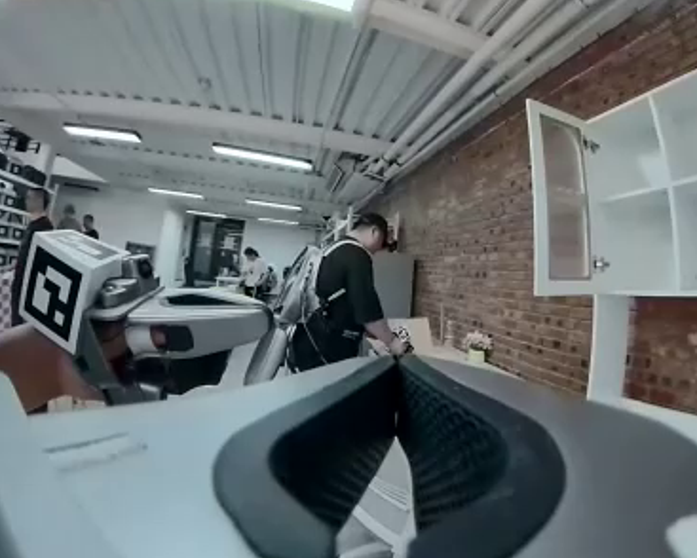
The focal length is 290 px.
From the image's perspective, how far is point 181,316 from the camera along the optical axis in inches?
8.27

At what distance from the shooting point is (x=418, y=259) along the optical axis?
9.327ft

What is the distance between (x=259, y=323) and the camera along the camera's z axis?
0.231 metres

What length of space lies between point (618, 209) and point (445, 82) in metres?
1.809

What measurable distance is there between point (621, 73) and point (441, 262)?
1917 mm

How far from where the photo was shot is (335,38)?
1.602 metres

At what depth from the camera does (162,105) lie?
2653 mm

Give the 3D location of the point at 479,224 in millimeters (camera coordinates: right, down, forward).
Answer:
(939, -371, 1905)

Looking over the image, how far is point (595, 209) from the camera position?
2.496 ft

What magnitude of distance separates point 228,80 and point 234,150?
3.039ft

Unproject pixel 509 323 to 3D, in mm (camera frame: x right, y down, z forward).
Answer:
(964, 305, 1602)

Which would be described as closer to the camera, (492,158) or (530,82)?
(530,82)

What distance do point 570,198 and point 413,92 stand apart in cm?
195.3

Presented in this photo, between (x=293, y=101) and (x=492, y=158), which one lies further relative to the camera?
(x=293, y=101)

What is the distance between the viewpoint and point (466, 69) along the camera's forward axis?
1.299 metres

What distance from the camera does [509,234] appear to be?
1.599 meters

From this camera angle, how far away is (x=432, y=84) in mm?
1967

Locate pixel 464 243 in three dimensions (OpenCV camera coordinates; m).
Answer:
(0.890, -0.254, 2.095)

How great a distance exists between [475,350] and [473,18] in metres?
2.183

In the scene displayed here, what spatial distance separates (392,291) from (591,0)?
8.647ft

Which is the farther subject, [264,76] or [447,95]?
[264,76]

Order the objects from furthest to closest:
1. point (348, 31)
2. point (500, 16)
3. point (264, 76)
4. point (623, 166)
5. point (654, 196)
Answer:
point (264, 76) > point (348, 31) > point (500, 16) > point (623, 166) > point (654, 196)

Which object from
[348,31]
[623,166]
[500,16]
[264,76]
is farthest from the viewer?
[264,76]
